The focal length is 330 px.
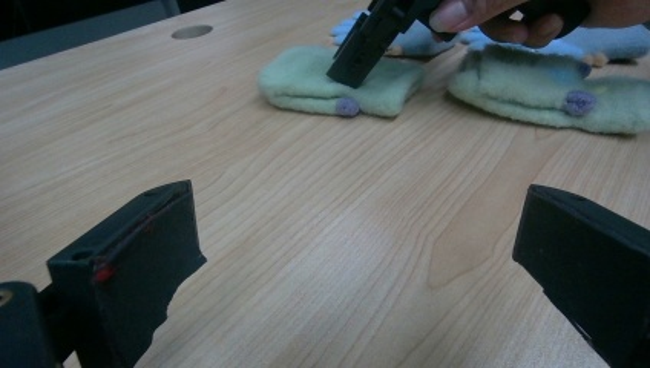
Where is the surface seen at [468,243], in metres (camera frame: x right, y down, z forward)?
(0.064, 0.026, 0.149)

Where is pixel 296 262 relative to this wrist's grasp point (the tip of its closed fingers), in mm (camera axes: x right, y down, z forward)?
(-22, 27, 34)

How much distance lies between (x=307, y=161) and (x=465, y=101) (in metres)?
0.126

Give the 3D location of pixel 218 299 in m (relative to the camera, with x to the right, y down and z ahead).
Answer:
(-0.044, 0.048, 0.137)

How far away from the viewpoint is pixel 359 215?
16.6cm

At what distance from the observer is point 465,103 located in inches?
9.33

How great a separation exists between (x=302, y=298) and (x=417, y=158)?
107 mm

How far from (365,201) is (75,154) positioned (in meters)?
0.201

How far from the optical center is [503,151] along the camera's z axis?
195 millimetres

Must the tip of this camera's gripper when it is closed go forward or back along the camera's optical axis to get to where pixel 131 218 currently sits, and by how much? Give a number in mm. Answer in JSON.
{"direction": "back", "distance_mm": 43}

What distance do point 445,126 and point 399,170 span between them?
0.182 ft

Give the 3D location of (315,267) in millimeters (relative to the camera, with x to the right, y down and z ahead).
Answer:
(-4, 36, 145)

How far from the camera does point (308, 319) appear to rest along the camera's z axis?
0.128m

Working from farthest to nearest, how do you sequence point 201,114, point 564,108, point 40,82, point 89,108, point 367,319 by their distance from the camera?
point 40,82, point 89,108, point 201,114, point 564,108, point 367,319

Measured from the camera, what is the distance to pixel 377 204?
17.0cm

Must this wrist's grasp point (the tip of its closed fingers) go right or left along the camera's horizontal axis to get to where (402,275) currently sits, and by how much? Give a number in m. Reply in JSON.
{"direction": "right", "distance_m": 0.023}

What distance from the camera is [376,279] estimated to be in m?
0.139

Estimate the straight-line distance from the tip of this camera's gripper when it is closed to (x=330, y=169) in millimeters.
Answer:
82

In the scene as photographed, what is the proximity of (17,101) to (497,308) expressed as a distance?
398mm

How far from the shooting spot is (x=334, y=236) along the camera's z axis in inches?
6.20

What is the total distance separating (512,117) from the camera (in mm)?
215

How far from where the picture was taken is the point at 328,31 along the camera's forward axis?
14.45 inches

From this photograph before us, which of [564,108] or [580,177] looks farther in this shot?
[564,108]

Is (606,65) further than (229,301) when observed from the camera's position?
Yes

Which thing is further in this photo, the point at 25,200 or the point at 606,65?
the point at 606,65

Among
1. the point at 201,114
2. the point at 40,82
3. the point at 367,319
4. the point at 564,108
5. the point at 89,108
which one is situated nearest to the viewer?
the point at 367,319

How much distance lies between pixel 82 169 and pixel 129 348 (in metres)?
0.192
